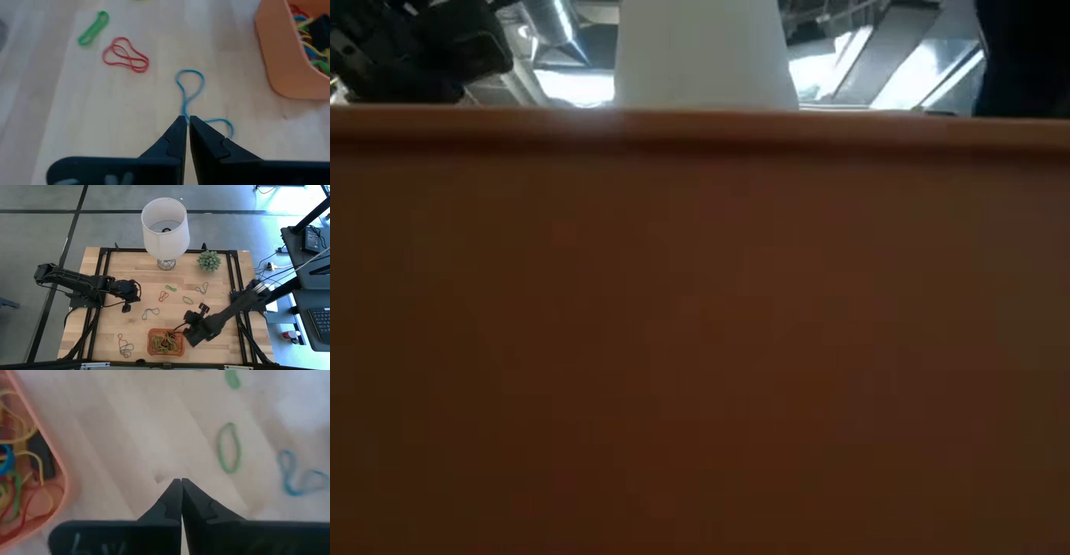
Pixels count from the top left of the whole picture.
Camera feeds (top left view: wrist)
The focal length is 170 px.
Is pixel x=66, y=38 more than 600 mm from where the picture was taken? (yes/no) No
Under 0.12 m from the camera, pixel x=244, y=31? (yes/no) No
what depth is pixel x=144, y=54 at 26.1 cm
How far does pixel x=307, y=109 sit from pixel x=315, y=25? 12.6 cm
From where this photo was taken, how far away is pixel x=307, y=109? 24.7 cm
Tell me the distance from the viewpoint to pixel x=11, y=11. 27.3 cm
